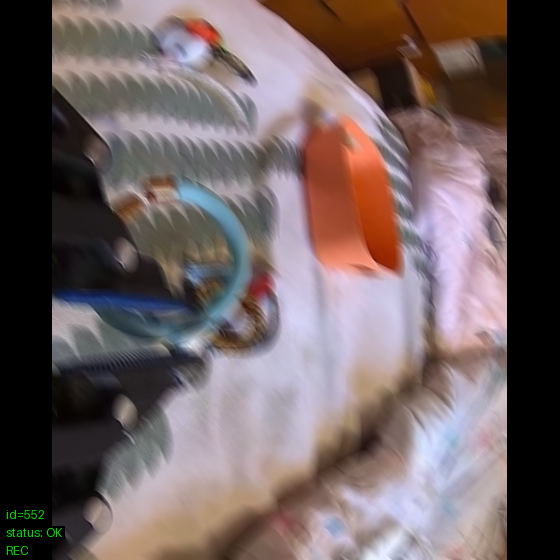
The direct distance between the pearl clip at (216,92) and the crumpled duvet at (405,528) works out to 580mm.
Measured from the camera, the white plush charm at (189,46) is 230mm away.
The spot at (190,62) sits 243mm from the camera.
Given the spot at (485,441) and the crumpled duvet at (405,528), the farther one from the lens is the spot at (485,441).
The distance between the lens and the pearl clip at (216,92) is 285mm.
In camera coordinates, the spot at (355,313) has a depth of 481mm.
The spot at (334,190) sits 367mm from the camera.
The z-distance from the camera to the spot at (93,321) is 175mm.
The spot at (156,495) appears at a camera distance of 195mm.
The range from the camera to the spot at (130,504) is 177mm.
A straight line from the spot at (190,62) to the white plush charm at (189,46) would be 16mm long.
